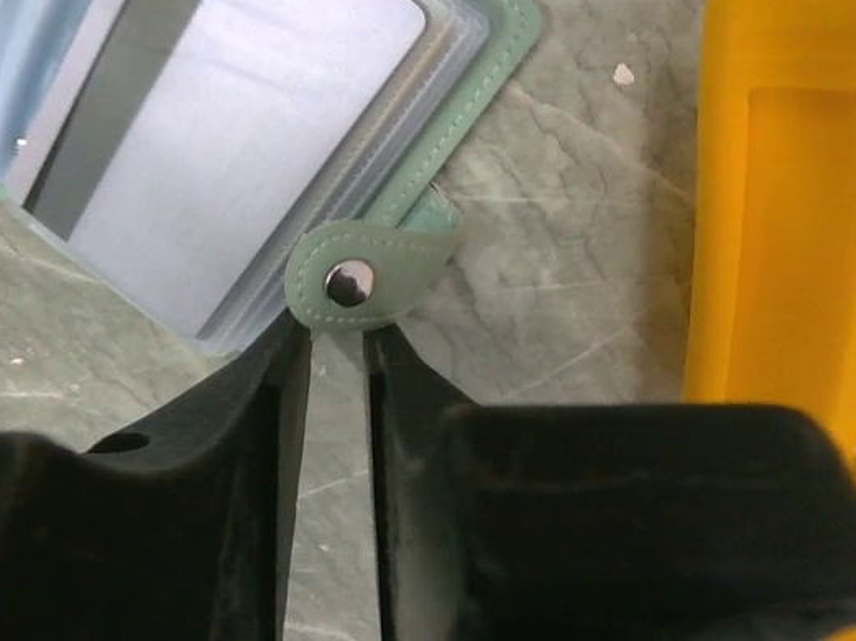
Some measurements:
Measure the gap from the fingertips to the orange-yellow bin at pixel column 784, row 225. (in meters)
0.087 m
